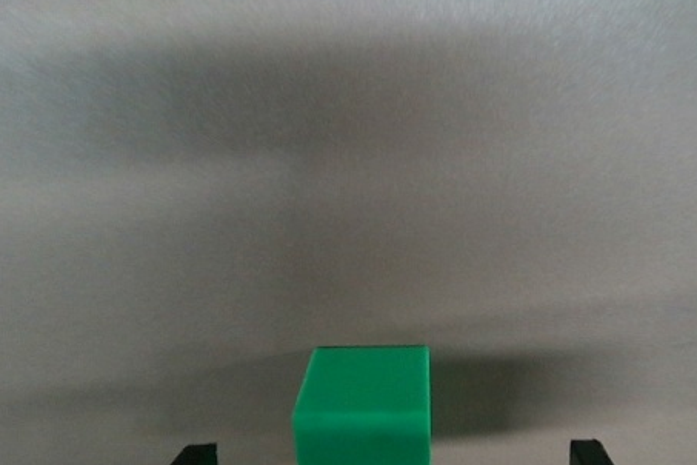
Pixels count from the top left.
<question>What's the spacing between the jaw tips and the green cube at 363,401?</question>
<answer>22 mm</answer>
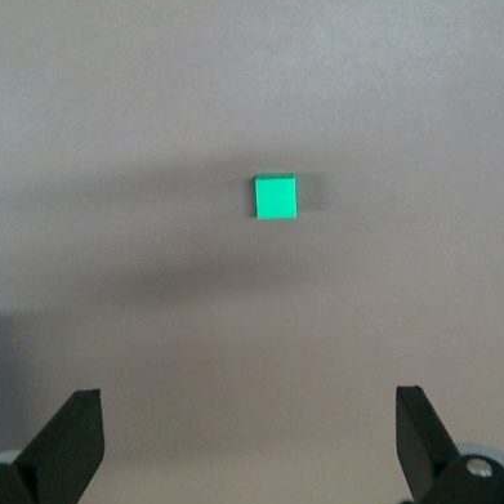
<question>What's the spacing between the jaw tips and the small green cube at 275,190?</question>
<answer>293 mm</answer>
